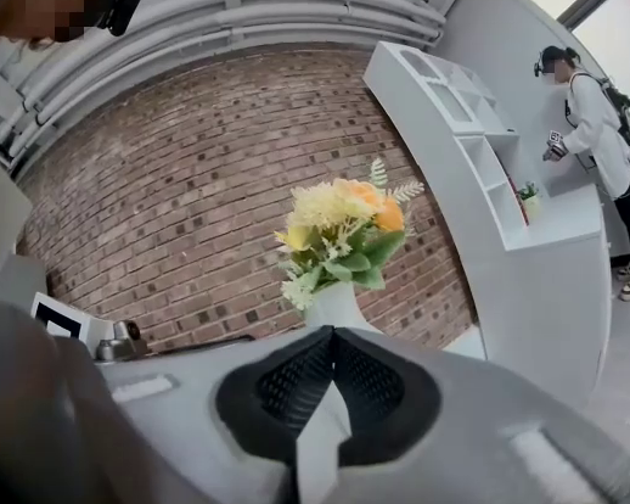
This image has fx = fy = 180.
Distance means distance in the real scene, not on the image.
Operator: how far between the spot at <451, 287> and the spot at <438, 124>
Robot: About 31.2 in.
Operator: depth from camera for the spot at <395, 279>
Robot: The spot at <395, 279> sits about 30.2 in away.
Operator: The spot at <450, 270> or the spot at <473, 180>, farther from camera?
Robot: The spot at <450, 270> is further.
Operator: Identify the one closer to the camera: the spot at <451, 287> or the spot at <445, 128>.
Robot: The spot at <445, 128> sits closer.
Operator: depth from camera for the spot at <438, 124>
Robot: About 22.8 in from the camera.
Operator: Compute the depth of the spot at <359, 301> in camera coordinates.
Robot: The spot at <359, 301> sits about 28.9 in away.
